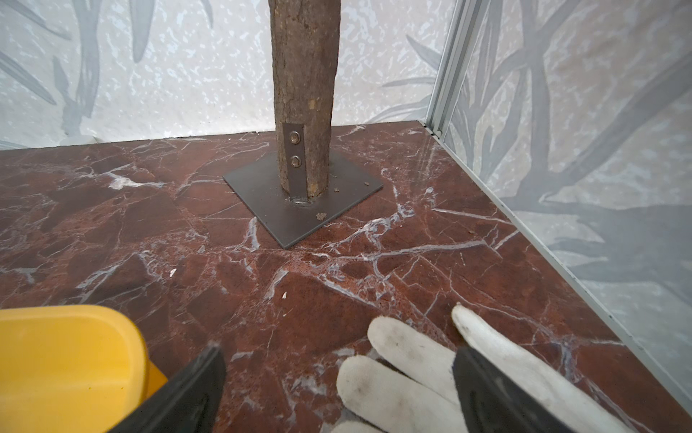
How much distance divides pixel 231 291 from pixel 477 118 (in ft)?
1.383

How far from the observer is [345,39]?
1.219 feet

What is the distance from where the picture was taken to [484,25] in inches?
14.15

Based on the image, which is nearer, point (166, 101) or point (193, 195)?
point (193, 195)

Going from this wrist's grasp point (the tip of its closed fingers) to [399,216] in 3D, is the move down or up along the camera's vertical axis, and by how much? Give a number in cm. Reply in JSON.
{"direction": "up", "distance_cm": 5.2}

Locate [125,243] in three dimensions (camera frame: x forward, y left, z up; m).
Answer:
(0.235, 0.206, -0.023)

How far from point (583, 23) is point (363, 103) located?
27.9 cm

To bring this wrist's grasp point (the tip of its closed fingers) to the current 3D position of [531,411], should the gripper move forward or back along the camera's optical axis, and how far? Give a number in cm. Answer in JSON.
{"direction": "back", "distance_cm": 3.3}

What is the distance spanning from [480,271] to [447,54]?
1.155ft

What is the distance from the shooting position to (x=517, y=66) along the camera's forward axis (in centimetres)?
31.8

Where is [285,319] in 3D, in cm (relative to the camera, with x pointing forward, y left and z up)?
(18.9, 4.1, -7.4)

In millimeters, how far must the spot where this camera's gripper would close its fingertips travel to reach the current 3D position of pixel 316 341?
92

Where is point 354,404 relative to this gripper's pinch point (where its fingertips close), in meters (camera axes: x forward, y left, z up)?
(0.054, -0.009, -0.057)

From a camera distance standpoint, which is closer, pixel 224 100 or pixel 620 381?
pixel 620 381

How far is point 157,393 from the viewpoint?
70 mm

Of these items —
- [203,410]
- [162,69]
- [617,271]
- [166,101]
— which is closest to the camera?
[203,410]

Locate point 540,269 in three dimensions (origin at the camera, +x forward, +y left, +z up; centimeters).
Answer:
(22.7, -18.9, -4.5)

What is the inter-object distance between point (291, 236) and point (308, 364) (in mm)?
111

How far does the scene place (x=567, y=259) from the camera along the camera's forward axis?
28.2 centimetres

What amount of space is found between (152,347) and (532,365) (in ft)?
0.861

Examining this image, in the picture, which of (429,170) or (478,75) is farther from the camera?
(478,75)

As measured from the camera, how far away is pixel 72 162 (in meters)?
0.320

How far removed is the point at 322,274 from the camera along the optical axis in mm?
217

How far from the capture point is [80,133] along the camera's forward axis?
37.4 centimetres

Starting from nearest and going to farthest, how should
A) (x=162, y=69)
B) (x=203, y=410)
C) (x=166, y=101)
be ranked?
1. (x=203, y=410)
2. (x=162, y=69)
3. (x=166, y=101)

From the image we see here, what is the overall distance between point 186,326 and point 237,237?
0.276ft

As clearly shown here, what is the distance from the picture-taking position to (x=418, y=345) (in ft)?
0.567
